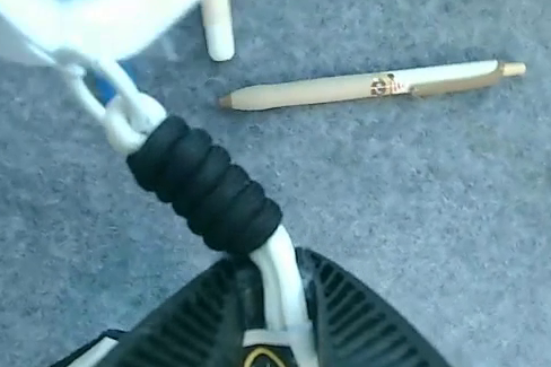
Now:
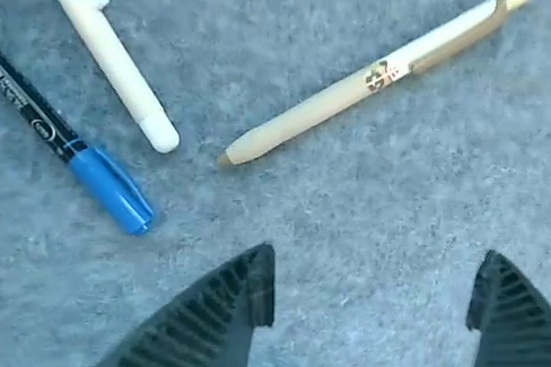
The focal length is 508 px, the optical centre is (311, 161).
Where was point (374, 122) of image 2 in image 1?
[361, 120]
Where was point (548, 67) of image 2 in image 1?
[511, 133]
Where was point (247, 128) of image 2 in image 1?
[256, 82]
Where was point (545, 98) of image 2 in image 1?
[499, 157]
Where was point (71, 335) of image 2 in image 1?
[22, 200]
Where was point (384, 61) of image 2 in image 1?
[391, 74]
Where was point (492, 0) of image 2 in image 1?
[494, 62]
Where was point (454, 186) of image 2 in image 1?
[403, 198]
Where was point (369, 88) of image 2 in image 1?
[371, 92]
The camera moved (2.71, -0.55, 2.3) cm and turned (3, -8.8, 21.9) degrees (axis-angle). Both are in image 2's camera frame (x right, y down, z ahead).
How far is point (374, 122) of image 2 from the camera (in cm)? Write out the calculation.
In image 1: (361, 120)
Lens distortion: small
Corrected for the turn = (361, 120) rotated by (-3, 8.8, -21.9) degrees = (425, 114)
Disparity in x = 425 - 374 = 51 px
Pixels from centre = 425 - 311 = 114 px
Depth = (focal length * move right - pixels from centre * move ahead) / disparity = (508 * 2.71 - 114 * 2.3) / 51 = (1376.68 - 262.2) / 51 = 1114.48 / 51 = 21.9 cm
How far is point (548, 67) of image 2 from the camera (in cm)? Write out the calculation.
In image 1: (511, 133)
Lens distortion: small
Corrected for the turn = (511, 133) rotated by (-3, 8.8, -21.9) degrees = (582, 65)
Disparity in x = 582 - 548 = 34 px
Pixels from centre = 582 - 311 = 271 px
Depth = (focal length * move right - pixels from centre * move ahead) / disparity = (508 * 2.71 - 271 * 2.3) / 34 = (1376.68 - 623.3) / 34 = 753.38 / 34 = 22.2 cm
